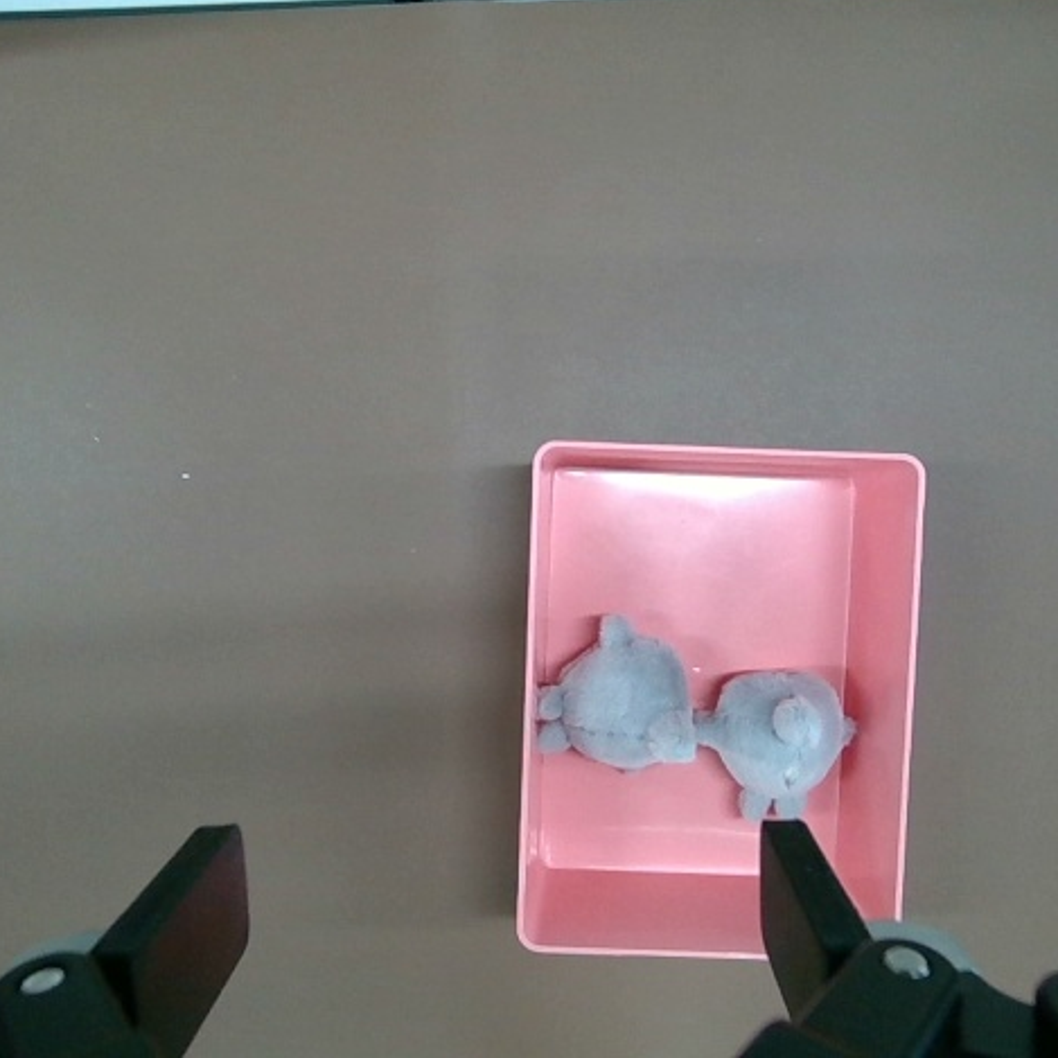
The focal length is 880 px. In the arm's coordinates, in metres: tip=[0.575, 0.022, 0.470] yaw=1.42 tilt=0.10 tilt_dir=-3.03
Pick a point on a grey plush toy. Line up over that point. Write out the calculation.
Grey plush toy: pixel (616, 707)
Going straight down, the gripper lands at: (556, 588)
Error right in the image ≈ 0.039 m
Error up in the image ≈ -0.072 m
Image right, in the arm's axes = (cos(yaw), sin(yaw)) = (cos(1.42), sin(1.42)) = (0.150, 0.989)
Image up, in the arm's axes = (-sin(yaw), cos(yaw)) = (-0.989, 0.150)
Move = error right · image right + error up · image up = 0.039 · (0.150, 0.989) + (-0.072) · (-0.989, 0.150) = (0.077, 0.028) m
New position = tip + move = (0.575, 0.022) + (0.077, 0.028) = (0.652, 0.050) m
Length of the move = √(0.077² + 0.028²) = 0.082 m
Lined up to begin with (within 0.02 m)? 0.082 ≥ 0.02, so no
